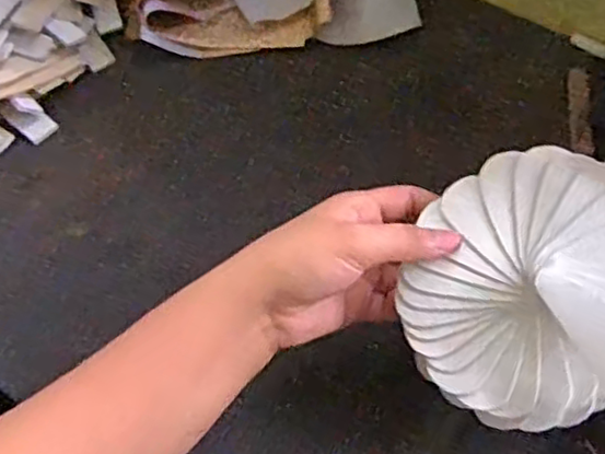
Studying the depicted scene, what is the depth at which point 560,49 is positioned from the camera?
21.90 inches

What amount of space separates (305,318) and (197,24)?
0.299 m

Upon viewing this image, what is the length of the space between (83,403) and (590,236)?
256mm

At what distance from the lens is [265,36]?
0.565 m

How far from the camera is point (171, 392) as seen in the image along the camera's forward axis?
35.0 centimetres

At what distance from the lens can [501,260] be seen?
1.195 ft

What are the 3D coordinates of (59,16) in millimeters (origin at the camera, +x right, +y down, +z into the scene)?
(-184, -159, 558)

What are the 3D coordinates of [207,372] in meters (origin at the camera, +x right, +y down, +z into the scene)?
(-0.046, 0.072, 0.356)

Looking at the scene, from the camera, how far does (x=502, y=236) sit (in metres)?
0.367

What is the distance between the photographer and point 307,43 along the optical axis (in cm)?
56.1

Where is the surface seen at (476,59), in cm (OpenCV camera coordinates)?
(13.5, -12.8, 55.7)

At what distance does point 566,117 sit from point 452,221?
0.208m

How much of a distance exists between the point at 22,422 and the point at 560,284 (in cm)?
26.7

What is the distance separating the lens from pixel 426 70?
1.821ft

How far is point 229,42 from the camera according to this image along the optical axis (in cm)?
56.5

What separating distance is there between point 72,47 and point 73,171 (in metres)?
0.110

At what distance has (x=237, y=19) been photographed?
578 mm
